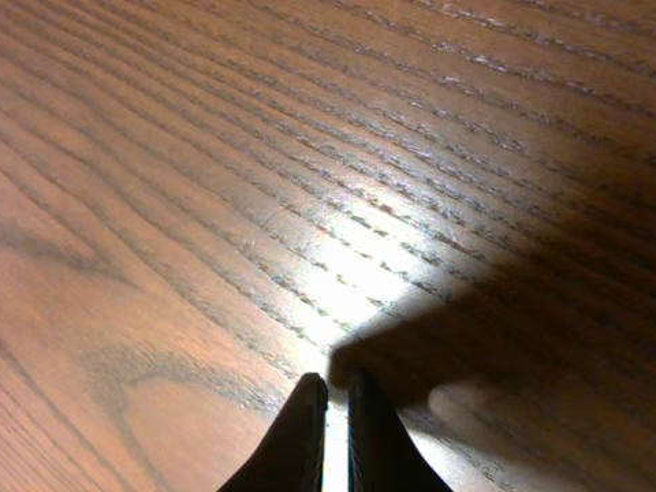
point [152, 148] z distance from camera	0.107 meters.
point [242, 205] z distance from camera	0.099 meters.
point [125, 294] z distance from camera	0.125 meters.
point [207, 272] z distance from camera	0.109 meters.
